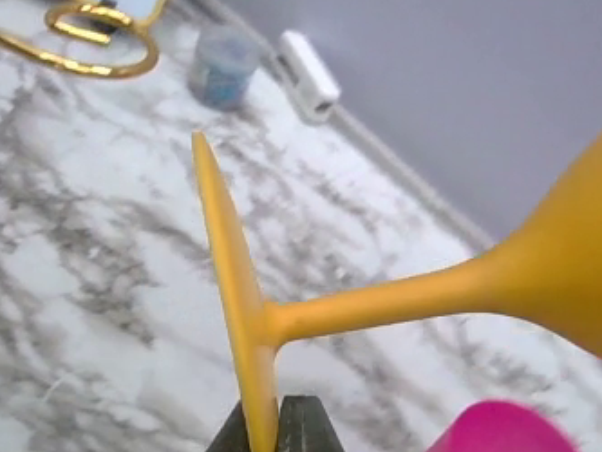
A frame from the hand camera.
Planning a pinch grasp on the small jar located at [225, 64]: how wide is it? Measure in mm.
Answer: 57
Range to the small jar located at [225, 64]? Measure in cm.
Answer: 64.4
